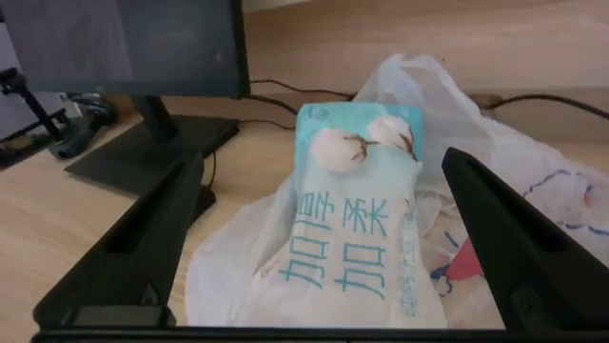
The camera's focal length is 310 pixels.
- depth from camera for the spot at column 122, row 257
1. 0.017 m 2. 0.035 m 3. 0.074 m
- 3
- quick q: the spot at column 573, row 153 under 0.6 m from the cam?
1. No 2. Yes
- 2
